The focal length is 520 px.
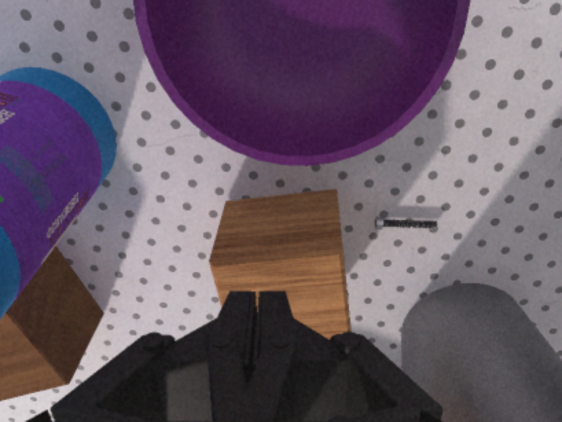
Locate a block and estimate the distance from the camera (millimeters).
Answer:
(286,254), 149 millimeters

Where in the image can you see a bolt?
(404, 223)

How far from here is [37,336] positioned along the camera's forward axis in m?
0.173

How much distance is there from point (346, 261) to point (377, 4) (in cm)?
9.1

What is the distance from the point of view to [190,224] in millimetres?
191

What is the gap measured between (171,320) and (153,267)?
2.8cm

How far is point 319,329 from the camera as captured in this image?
16.1 centimetres

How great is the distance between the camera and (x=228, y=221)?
17.0 cm

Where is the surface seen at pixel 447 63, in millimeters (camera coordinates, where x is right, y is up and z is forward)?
(43, 37, 134)

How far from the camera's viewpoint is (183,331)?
0.217 meters

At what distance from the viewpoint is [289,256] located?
149mm

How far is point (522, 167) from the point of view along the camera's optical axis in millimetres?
173

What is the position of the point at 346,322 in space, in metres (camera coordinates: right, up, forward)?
(0.021, -0.035, 0.159)

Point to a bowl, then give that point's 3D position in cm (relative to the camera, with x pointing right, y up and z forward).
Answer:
[301,21], at (0.6, 5.3, 15.0)

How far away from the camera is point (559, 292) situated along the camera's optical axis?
7.80 inches
